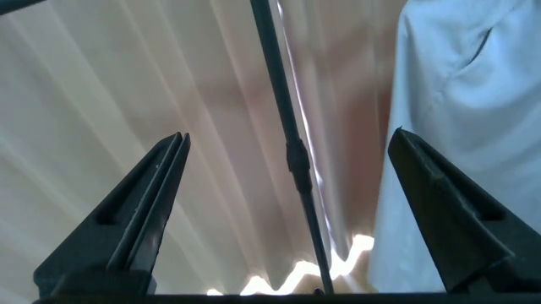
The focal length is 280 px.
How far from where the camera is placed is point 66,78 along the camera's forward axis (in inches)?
19.14

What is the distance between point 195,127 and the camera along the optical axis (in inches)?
23.23

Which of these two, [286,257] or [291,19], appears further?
[286,257]

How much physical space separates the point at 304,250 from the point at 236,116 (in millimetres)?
563

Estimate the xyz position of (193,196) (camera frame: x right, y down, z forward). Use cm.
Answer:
(-18.7, 11.3, 69.5)

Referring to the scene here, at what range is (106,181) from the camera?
617 mm

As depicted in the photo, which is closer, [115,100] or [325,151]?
[115,100]

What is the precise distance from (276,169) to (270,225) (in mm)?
207

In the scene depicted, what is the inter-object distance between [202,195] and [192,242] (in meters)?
0.18

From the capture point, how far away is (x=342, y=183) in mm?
785

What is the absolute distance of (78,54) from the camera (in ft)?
1.54

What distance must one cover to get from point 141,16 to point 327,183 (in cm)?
58.9

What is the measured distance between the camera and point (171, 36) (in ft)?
1.59

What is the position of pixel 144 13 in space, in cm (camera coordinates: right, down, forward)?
(-20.6, -23.3, 45.8)

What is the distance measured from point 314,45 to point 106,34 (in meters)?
0.38

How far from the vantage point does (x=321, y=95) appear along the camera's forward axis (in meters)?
0.62

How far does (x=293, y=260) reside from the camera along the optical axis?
0.94 metres

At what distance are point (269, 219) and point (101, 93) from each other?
1.739ft

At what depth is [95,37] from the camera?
1.514ft

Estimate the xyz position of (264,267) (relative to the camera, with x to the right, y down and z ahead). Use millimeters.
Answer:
(-11, 392, 923)
